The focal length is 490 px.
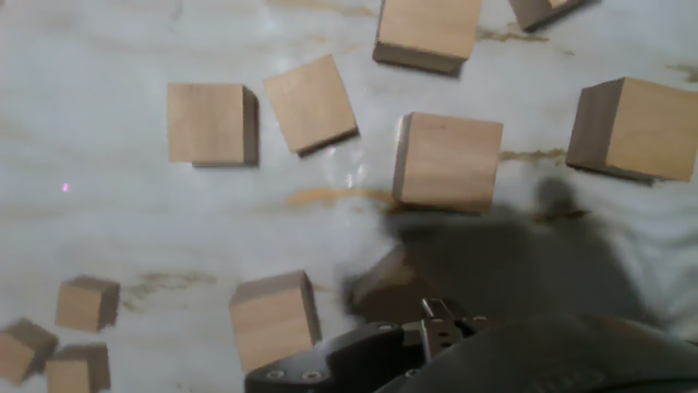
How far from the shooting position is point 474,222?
1.267 feet

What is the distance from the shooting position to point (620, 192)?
0.388 m

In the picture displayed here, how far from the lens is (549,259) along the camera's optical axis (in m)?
0.391

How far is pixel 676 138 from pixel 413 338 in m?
0.277

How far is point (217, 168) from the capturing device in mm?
375

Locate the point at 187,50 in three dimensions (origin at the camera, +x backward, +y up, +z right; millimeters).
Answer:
(-368, 110, -126)

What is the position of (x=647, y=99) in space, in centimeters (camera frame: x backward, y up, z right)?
(-32.2, 6.4, 18.9)

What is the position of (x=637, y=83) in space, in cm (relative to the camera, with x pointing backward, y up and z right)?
(-32.1, 7.4, 18.2)

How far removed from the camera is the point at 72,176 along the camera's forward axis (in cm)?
37.2

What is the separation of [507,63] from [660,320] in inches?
9.43

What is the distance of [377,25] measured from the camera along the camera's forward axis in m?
0.357

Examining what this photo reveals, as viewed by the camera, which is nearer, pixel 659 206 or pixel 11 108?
pixel 11 108

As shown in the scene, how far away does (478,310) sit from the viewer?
0.392 m

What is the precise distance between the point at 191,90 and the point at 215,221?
0.342 feet

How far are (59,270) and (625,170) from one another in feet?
1.372

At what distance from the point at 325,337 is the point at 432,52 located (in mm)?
228

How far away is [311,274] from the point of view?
15.18 inches

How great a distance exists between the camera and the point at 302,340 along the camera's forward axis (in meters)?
0.340

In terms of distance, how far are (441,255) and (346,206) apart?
0.084 metres
